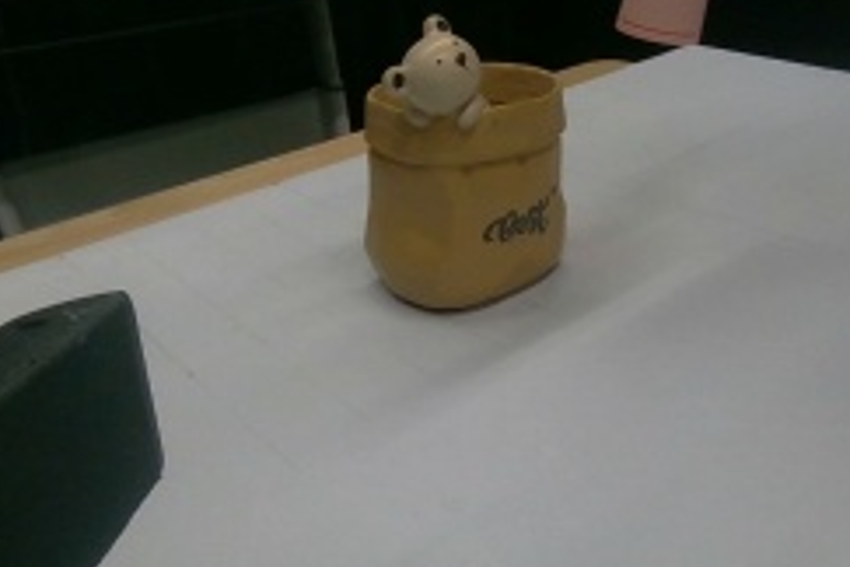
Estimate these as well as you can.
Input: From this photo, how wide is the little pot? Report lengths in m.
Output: 0.07 m
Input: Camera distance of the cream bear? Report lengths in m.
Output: 0.25 m
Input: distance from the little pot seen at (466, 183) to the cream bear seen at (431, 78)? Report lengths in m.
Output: 0.04 m
